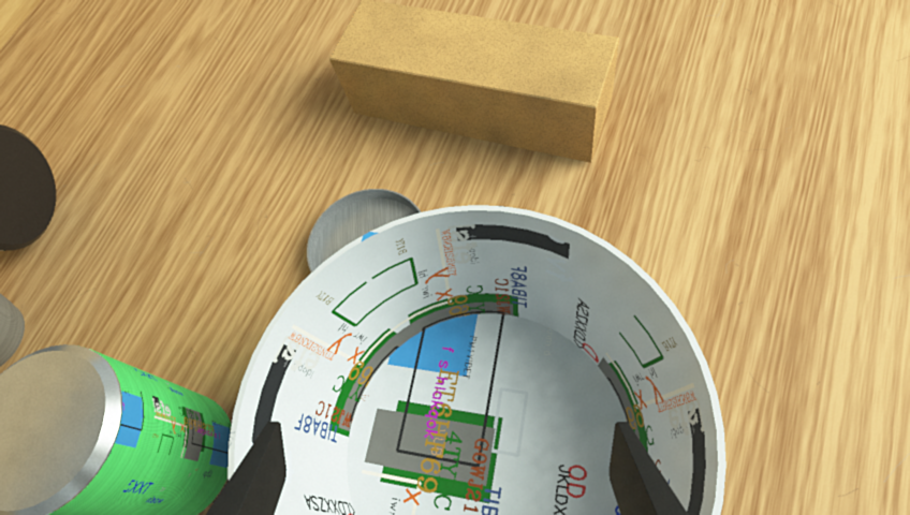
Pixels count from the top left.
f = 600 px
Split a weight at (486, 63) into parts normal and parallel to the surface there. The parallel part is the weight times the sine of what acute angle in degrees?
about 0°

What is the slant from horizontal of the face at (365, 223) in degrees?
about 0°

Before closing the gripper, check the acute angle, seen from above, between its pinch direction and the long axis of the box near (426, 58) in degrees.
about 20°

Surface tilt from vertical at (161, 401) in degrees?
about 0°

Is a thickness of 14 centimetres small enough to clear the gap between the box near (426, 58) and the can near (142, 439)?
yes

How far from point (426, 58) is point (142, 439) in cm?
about 26 centimetres

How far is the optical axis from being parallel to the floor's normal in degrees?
about 27°

